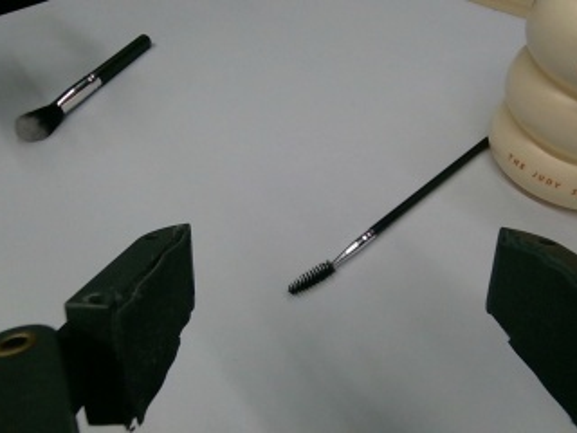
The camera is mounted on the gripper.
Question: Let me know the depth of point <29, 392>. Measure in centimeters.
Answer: Looks like 5.2cm.

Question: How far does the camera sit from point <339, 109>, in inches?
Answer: About 11.4in from the camera.

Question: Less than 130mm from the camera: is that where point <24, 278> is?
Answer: No

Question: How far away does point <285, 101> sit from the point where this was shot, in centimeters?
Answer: Point <285, 101> sits about 30.4cm away.

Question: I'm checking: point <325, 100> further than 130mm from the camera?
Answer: Yes

